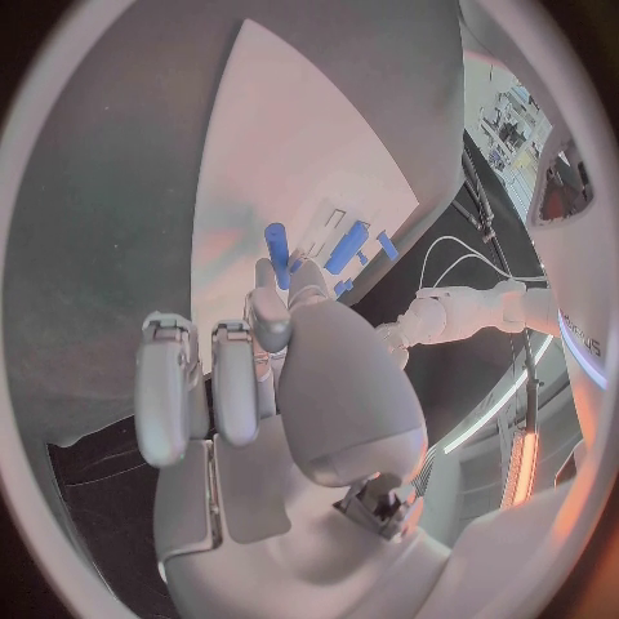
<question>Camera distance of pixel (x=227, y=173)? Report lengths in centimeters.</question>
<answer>about 8.4 centimeters</answer>
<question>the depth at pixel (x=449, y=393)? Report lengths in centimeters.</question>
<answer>about 74.7 centimeters</answer>
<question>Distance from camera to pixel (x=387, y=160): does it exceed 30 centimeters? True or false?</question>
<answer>false</answer>
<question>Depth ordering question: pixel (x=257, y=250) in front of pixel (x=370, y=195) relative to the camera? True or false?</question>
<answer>true</answer>
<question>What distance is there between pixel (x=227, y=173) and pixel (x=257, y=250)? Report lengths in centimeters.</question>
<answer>about 7.0 centimeters</answer>
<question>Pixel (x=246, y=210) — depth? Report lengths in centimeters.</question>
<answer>about 11.3 centimeters</answer>
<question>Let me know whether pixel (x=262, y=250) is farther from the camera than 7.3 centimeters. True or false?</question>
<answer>true</answer>
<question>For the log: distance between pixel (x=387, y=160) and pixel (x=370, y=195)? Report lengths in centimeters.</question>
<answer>about 4.0 centimeters</answer>
